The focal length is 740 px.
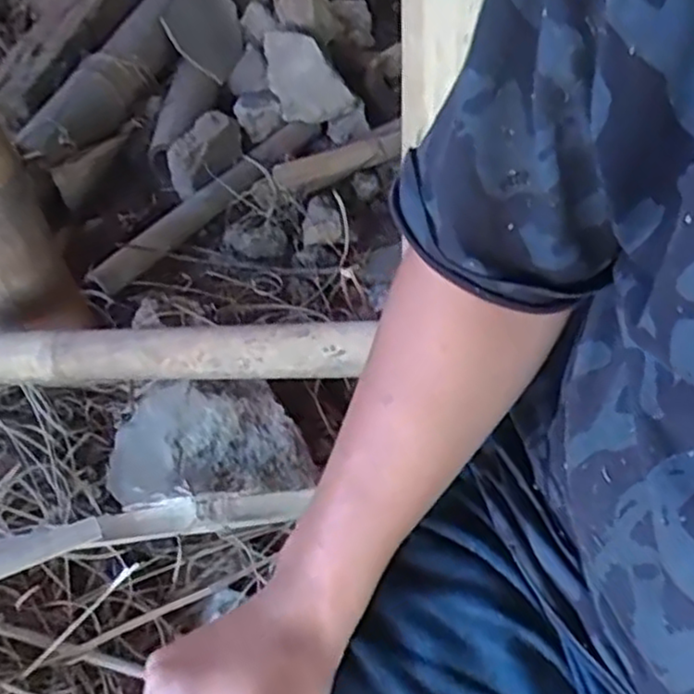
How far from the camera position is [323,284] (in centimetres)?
86.3

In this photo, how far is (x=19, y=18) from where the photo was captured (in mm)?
1162

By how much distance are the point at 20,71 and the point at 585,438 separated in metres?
1.030

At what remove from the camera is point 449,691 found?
338mm

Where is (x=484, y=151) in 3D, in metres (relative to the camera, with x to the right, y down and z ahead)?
(0.049, -0.070, 0.265)

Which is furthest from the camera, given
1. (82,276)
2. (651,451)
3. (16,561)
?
(82,276)

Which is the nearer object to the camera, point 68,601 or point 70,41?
point 68,601

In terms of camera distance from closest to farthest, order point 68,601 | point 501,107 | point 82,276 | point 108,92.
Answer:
1. point 501,107
2. point 68,601
3. point 82,276
4. point 108,92

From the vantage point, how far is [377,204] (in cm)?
100.5

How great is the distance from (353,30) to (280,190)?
0.456 metres

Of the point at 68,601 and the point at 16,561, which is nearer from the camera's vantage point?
the point at 16,561

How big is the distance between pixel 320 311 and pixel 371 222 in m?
0.218

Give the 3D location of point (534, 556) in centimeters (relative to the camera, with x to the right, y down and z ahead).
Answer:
(9.2, 10.3, 36.3)

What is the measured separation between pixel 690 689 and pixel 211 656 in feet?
0.638

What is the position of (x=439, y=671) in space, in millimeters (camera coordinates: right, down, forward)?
(43, 150, 343)

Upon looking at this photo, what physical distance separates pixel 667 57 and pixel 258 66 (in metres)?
1.026

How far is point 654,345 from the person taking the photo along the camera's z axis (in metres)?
0.245

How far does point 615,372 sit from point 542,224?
0.087 meters

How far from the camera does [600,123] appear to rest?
0.739ft

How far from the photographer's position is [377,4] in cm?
134.0

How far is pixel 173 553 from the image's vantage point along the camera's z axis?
62.4cm

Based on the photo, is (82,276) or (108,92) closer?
(82,276)

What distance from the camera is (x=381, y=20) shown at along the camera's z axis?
131.5 centimetres
